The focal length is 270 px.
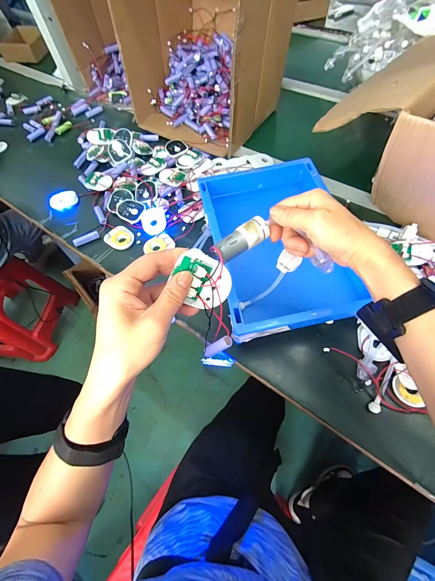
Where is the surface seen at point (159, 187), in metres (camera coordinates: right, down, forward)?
(-0.129, -0.226, 0.595)

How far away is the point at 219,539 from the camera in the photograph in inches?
14.09

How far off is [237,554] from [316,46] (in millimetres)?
1597

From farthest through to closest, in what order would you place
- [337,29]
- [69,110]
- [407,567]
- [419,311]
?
1. [337,29]
2. [69,110]
3. [407,567]
4. [419,311]

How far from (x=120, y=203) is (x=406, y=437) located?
631mm

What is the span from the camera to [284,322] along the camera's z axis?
349 millimetres

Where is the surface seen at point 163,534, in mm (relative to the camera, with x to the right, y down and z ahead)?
(-81, 365, 405)

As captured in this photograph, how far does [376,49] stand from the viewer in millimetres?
682

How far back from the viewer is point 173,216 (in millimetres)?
559

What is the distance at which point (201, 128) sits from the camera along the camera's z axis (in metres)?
0.69

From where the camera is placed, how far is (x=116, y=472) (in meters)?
1.03

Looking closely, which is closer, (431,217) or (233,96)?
(431,217)

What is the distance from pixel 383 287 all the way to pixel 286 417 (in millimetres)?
989

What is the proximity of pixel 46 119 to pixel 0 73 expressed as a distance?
479mm

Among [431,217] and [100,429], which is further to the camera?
[431,217]

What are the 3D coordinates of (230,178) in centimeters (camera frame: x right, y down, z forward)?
(2.4, -20.9, 50.4)

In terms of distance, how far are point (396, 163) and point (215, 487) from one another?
62.5 centimetres

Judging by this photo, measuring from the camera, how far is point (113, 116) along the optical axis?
0.78 m

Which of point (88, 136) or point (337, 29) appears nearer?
point (88, 136)

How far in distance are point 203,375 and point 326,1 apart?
1608 millimetres

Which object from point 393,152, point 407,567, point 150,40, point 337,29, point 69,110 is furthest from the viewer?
point 337,29

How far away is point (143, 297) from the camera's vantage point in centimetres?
24.3

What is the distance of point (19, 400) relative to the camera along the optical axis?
547mm
